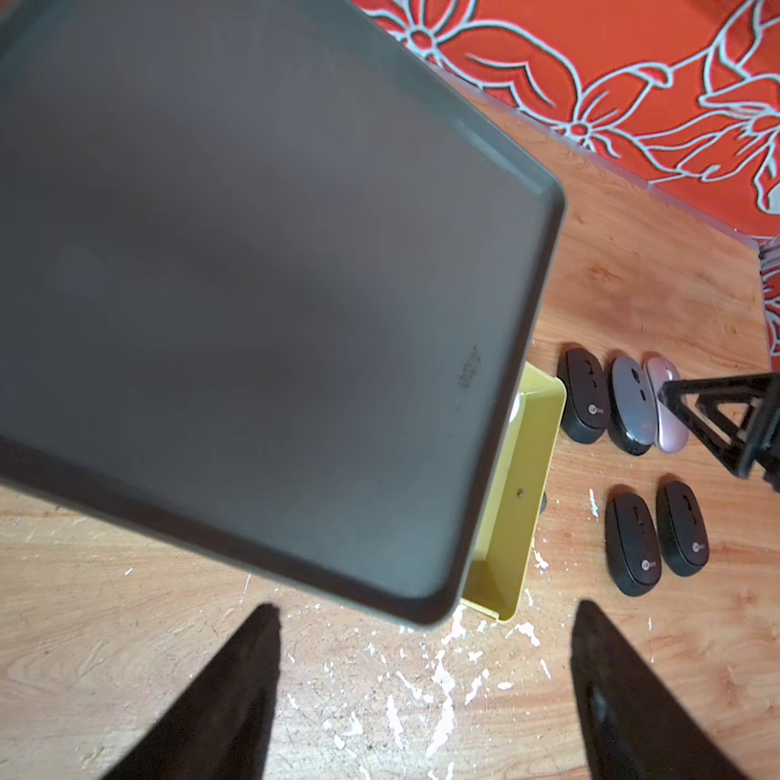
Q: Should the end effector go left or right so it's aligned with the matte black mouse @ <585, 415>?
[A] left
[B] right
A: B
Q: Is the matte black mouse @ <585, 415> still farther away than 0.8m along the line the tool tip is pointing?
[A] No
[B] Yes
A: A
